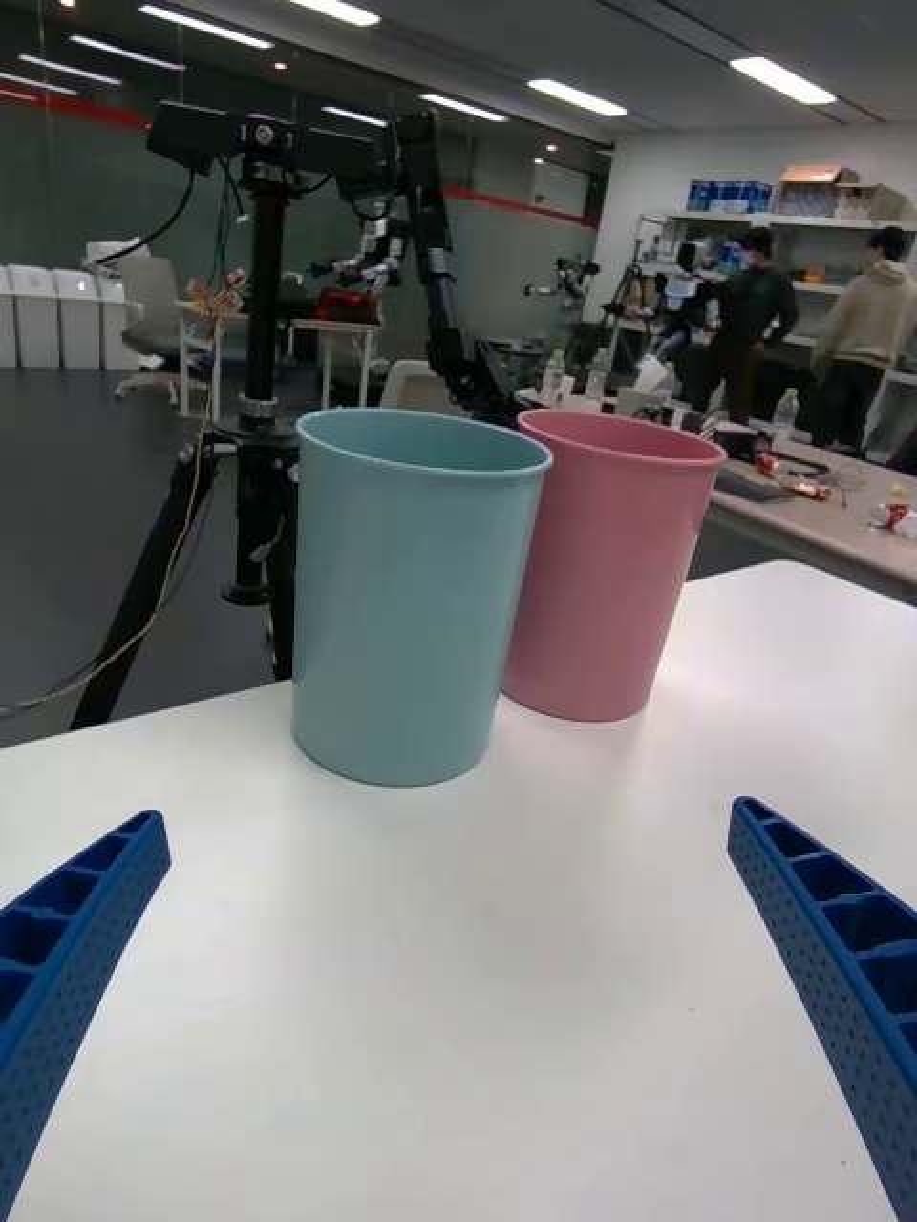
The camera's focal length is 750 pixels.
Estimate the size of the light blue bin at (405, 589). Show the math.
Physical span ≈ 26.7 cm
Opposite edges: (417, 786), (424, 413)
Span in pixels = √((424 - 417)² + (786 - 413)²) = 373 px
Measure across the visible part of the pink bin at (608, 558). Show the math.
Physical span ≈ 26.8 cm
Opposite edges: (602, 723), (623, 416)
Span in pixels = √((623 - 602)² + (723 - 416)²) = 308 px
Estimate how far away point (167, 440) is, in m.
4.51
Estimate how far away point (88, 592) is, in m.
2.58
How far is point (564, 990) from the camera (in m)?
0.37
